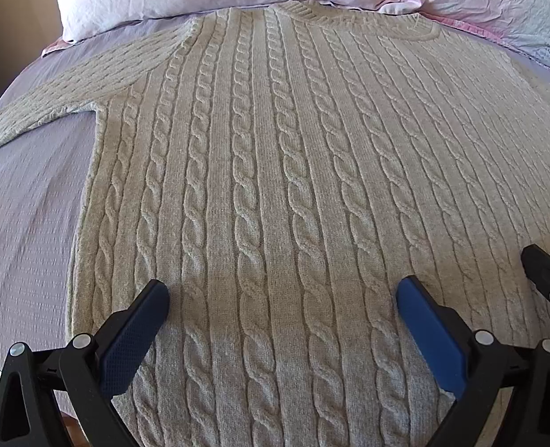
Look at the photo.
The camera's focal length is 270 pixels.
### Estimate how far the surface at (256, 350) lies from the surface at (137, 21) in the physical scene. Report lengths in centimeters.
approx. 43.0 cm

### Which is at less depth: the surface at (453, 373) or the surface at (137, 21)?
the surface at (453, 373)

### Tell me how much more distant the surface at (127, 302) is than the surface at (313, 433). Report lengths in centimeters.
approx. 2.6 cm

### Tell me the distance between the camera and the surface at (262, 419). Report lengths in centimeters.
approx. 8.7 cm

### Distance, the surface at (177, 20) to the surface at (313, 433), in centimeters?
approx. 43.1 cm

### Compute the depth of the surface at (256, 350) in camera coordinates. Report lengths in centimeters.
approx. 10.1 cm

### From this vantage point, how far off is the surface at (177, 20), in centimeters?
approx. 27.8 cm

